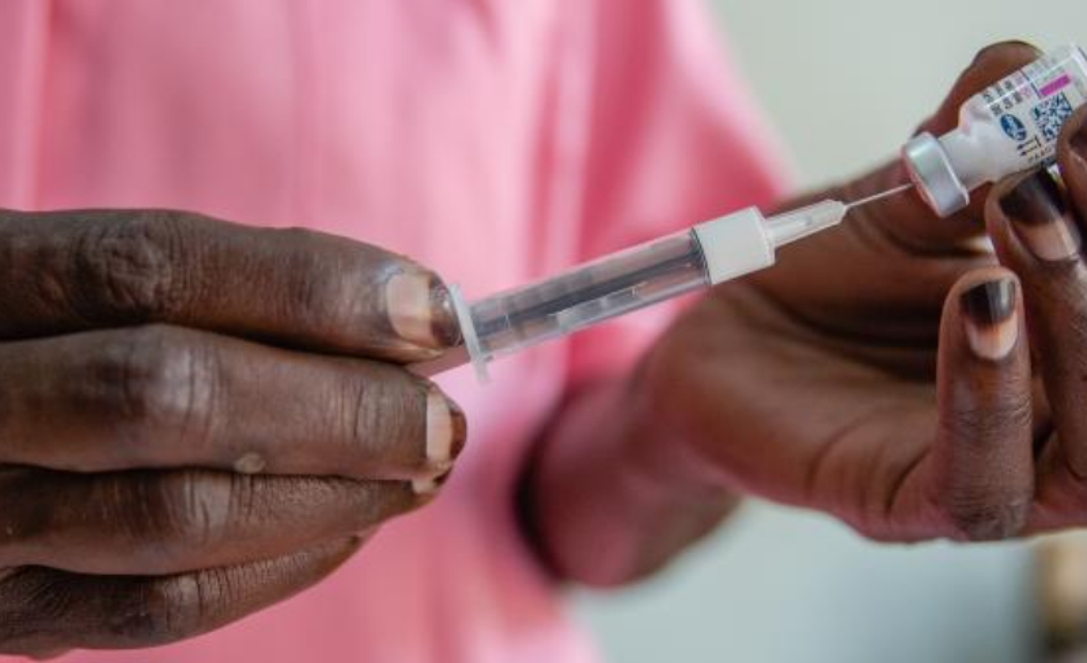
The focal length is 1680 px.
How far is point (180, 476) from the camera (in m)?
0.22
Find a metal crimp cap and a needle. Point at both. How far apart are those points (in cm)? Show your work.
Metal crimp cap: at (935, 175), depth ≈ 24.9 cm
Needle: at (879, 196), depth ≈ 27.1 cm
Difference in the image plane ≈ 0.4 cm
Depth difference = 27.1 − 24.9 = 2.2 cm
Distance = √(difference in the image plane² + depth difference²) = √(0.4² + 2.2²) = 2.2 cm
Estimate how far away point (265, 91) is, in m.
0.29
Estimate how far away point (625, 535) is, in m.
0.36
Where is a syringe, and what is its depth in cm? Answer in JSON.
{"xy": [628, 283], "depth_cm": 25.1}
